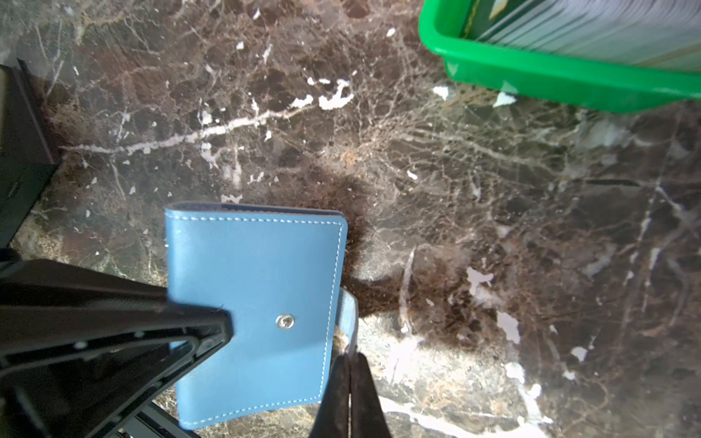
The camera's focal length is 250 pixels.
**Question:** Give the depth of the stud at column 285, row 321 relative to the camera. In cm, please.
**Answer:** Around 12.2 cm

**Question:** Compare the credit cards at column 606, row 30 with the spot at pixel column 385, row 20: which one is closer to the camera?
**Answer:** The credit cards at column 606, row 30

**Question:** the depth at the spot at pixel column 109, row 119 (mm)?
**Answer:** Around 212 mm

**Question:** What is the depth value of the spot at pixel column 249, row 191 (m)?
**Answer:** Around 0.165 m

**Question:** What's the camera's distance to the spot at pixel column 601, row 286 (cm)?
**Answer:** Around 10.5 cm

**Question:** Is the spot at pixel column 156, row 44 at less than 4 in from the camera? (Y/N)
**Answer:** N

